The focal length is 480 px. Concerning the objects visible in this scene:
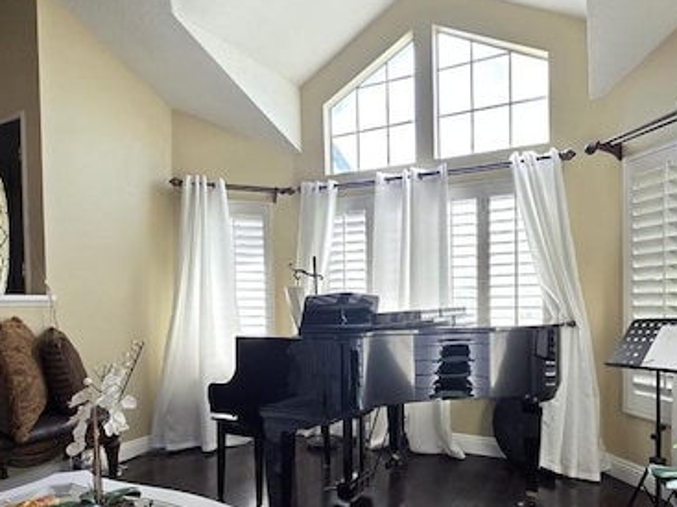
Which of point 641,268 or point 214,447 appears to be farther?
point 214,447

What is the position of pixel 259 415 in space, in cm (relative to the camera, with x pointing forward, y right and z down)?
(254, -42, 88)

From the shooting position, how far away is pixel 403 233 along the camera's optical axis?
12.0 feet

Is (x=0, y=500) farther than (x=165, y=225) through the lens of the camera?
No

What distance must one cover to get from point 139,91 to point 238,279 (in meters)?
1.65

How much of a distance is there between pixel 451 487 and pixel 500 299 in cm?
138

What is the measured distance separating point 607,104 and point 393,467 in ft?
9.34

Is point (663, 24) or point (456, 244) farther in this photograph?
point (456, 244)

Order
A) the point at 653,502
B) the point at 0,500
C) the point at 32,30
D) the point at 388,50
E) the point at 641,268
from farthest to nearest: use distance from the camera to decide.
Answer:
the point at 388,50 > the point at 32,30 > the point at 641,268 > the point at 653,502 > the point at 0,500

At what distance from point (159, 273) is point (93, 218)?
696 mm

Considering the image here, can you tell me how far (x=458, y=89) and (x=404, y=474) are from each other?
2907 millimetres

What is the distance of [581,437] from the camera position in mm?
2891

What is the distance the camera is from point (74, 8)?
12.1ft

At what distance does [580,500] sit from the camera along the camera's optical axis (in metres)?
2.54

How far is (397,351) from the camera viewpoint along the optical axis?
2.45 meters

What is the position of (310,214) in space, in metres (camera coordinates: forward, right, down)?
(4.09, -0.21, -0.29)

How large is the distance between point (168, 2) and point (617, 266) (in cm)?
333

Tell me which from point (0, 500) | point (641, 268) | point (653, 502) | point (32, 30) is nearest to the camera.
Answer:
point (0, 500)

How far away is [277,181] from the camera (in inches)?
173

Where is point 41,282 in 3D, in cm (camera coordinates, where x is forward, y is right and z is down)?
(338, -194, 22)

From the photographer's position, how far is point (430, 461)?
331 cm

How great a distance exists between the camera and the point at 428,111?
12.9 feet

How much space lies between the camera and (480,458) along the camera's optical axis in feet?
11.0
